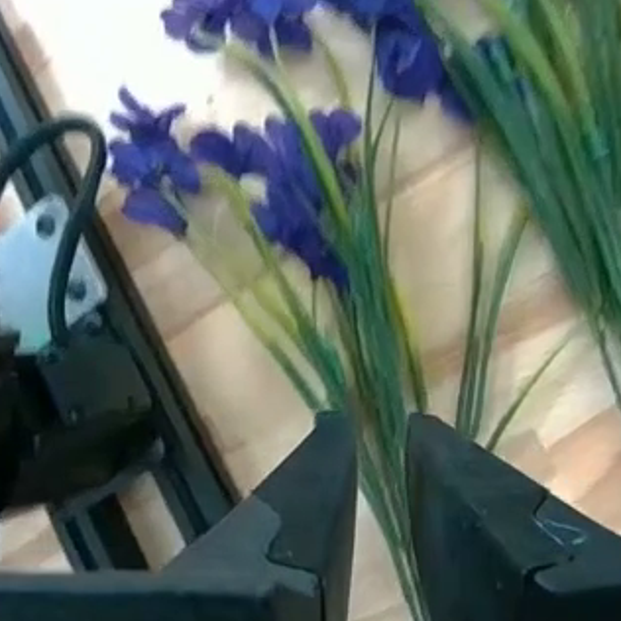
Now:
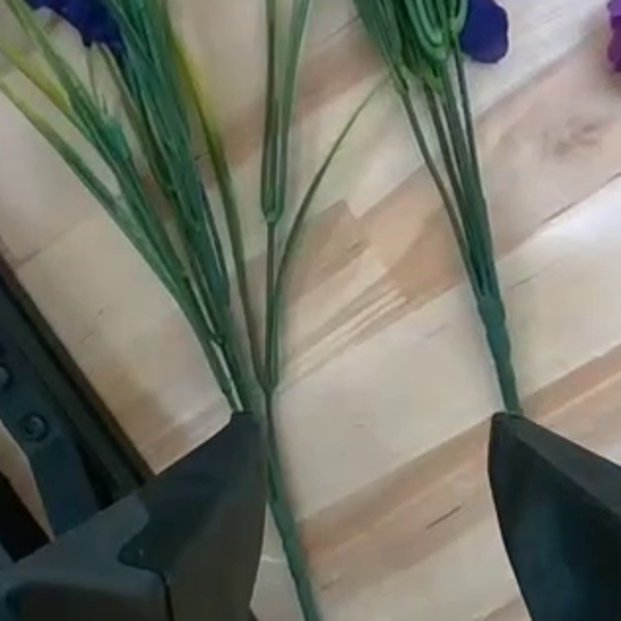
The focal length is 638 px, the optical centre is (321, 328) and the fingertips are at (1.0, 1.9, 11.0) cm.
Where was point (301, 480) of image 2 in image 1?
out of view
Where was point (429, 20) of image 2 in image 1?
out of view
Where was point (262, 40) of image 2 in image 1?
[468, 282]
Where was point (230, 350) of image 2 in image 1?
[412, 557]
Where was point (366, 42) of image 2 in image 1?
[563, 290]
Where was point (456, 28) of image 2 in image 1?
out of view
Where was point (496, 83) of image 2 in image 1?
out of view
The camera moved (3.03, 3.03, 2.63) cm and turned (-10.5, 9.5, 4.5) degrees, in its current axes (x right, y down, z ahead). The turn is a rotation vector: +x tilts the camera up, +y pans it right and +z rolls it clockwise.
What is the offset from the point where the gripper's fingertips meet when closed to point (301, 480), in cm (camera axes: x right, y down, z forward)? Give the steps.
Same point in image 1: out of view, so can't triangulate
Estimated depth ≈ 22.8 cm
Right of the camera = (x - centre x) * depth / focal length = (301 - 321) * 22.8 / 638 = -0.7 cm
Down from the camera = (y - centre y) * depth / focal length = (480 - 328) * 22.8 / 638 = 5.4 cm
Offset = (right, down, depth) - fingertips = (-0.7, 5.4, 22.8) - (1.0, 1.9, 11.0) = (-1.7, 3.5, 11.8) cm
Would closing now pinch that exact spot? no
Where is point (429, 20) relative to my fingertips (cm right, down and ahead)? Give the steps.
Same point in image 1: out of view, so can't triangulate
Estimated depth ≈ 18.4 cm
Right of the camera = (x - centre x) * depth / focal length = (429 - 321) * 18.4 / 638 = 3.1 cm
Down from the camera = (y - centre y) * depth / focal length = (20 - 328) * 18.4 / 638 = -8.9 cm
Offset = (right, down, depth) - fingertips = (3.1, -8.9, 18.4) - (1.0, 1.9, 11.0) = (2.1, -10.8, 7.4) cm
Would closing now pinch that exact spot? no
